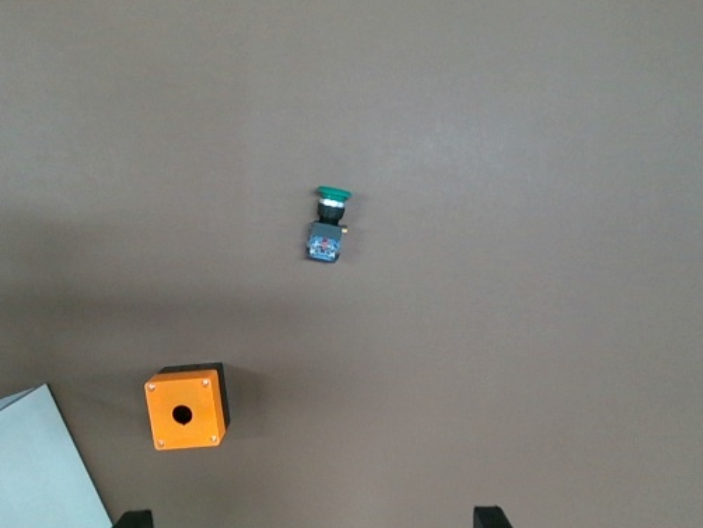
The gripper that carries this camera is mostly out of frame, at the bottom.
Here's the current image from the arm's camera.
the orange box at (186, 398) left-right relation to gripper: left
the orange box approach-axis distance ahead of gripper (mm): 412
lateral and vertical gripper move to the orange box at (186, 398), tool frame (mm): left: 160; down: 72
